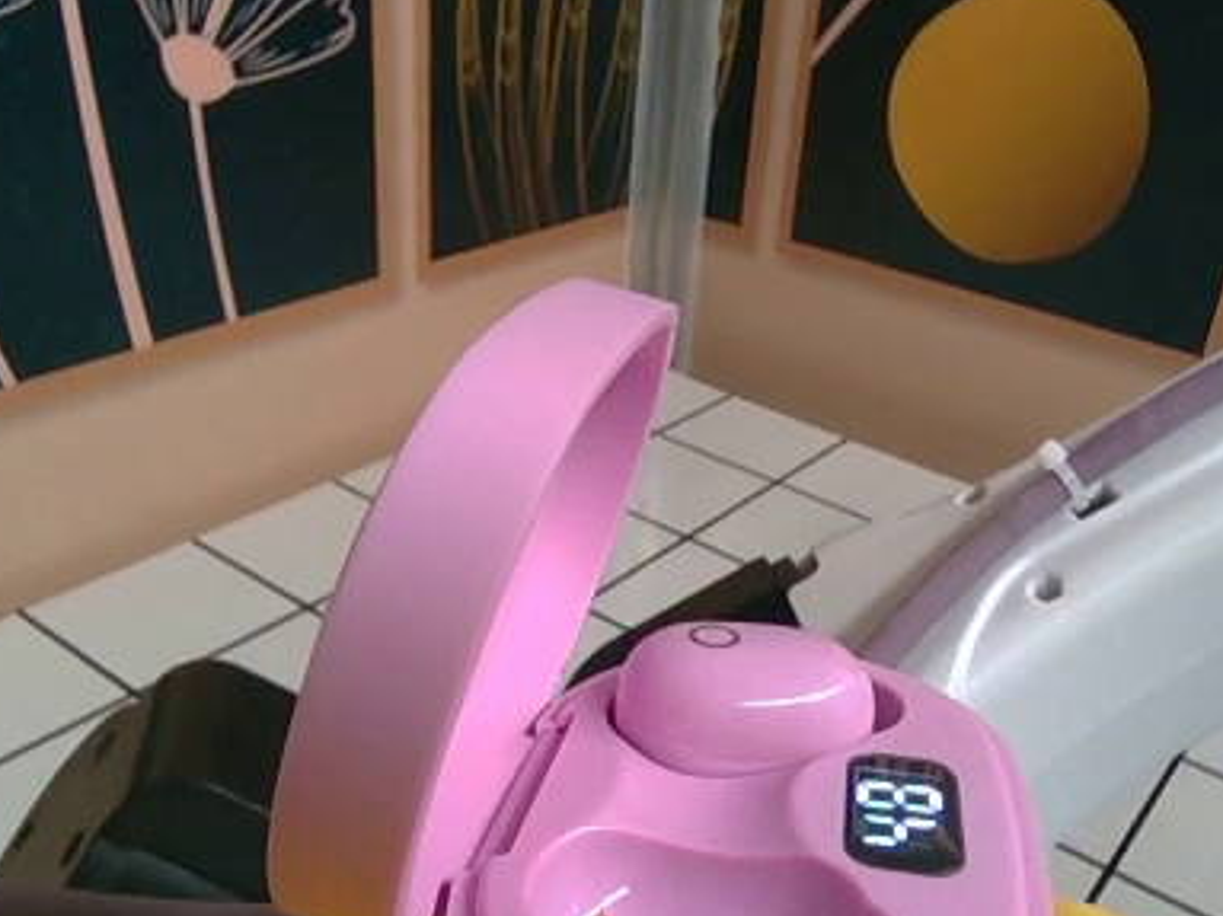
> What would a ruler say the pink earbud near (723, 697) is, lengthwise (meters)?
0.021 m.
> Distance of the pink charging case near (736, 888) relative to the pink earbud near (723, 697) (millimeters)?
17 mm.
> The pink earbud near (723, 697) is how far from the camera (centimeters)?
9.8 cm.
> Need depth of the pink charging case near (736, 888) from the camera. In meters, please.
0.085 m.
